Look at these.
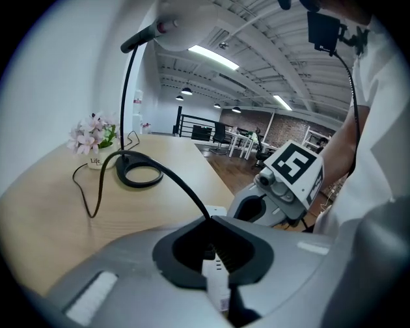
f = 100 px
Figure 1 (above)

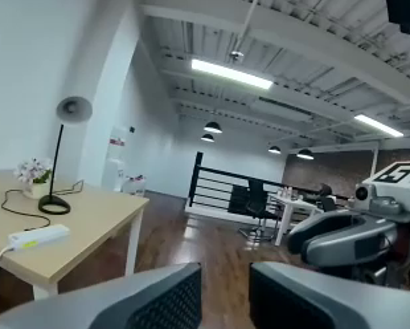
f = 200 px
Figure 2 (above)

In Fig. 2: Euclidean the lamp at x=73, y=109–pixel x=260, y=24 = 195 cm
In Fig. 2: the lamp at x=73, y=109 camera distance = 73 cm
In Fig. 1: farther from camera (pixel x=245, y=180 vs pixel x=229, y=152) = pixel x=229, y=152
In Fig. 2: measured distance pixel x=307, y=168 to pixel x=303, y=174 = 19 cm
